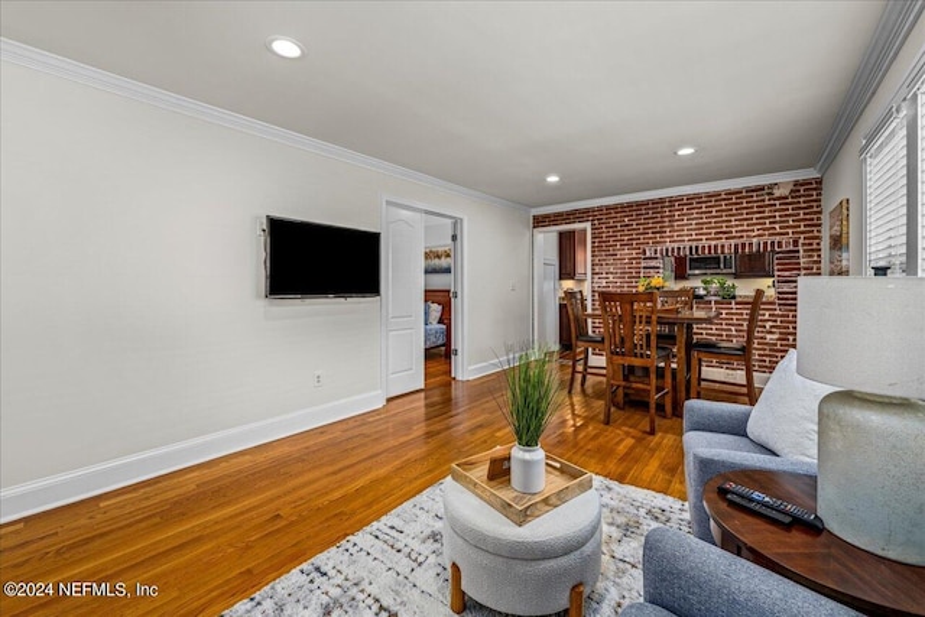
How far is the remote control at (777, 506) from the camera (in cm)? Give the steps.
Edge pixels: (718, 486), (823, 529)
Actual size parallel to the image plane: about 31.2 cm
Size in the image = sqrt((823 - 718)^2 + (529 - 486)^2) = 113 px
Focal length: about 410 px
Distance from the camera = focal length * actual size / size in the image = 410 * 31.2 / 113 = 113.2 cm
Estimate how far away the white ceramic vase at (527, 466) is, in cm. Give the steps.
Edge pixels: (528, 446), (528, 494)
Actual size parallel to the image plane: about 17.0 cm
Size in the image = 494 - 446 = 48 px
Distance from the camera = focal length * actual size / size in the image = 410 * 17.0 / 48 = 145.2 cm
